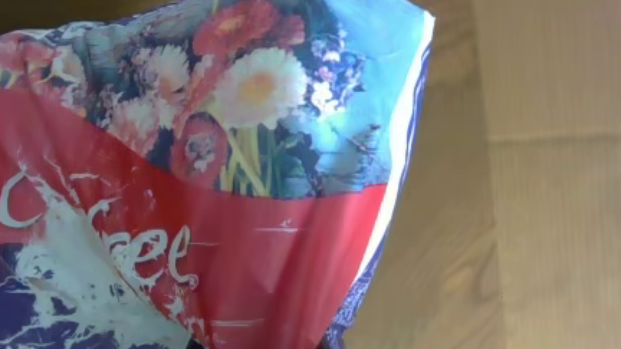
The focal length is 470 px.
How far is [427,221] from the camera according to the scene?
42.5cm

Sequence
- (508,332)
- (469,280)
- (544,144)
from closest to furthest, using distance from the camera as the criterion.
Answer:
(469,280)
(544,144)
(508,332)

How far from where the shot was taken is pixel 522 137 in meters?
0.556

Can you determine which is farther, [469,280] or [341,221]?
[469,280]

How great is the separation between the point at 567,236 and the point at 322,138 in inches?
22.82

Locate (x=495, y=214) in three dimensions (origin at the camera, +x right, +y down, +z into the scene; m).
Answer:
(0.214, 0.048, 0.579)

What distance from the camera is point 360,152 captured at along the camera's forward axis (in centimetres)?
7.2

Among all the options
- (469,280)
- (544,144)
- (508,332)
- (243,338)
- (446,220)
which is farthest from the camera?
(508,332)

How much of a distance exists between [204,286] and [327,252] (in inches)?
0.75

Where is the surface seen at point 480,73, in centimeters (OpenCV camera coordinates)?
(18.6, -11.1, 54.7)

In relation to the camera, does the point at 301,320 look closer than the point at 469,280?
Yes

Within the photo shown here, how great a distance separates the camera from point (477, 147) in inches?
21.01

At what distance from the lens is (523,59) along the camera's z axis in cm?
53.6

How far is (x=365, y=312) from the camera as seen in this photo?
1.105ft

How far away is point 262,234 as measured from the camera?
68mm

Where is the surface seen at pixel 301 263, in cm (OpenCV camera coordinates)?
(-0.2, 1.3, 6.8)

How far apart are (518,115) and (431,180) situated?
0.601 ft

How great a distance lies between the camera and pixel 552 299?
1.944ft

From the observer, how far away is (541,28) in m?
0.522

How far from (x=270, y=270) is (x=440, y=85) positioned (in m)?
0.419

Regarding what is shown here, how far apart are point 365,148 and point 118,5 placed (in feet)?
0.512

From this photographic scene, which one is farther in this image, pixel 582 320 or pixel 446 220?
pixel 582 320

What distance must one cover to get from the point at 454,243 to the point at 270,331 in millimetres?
433
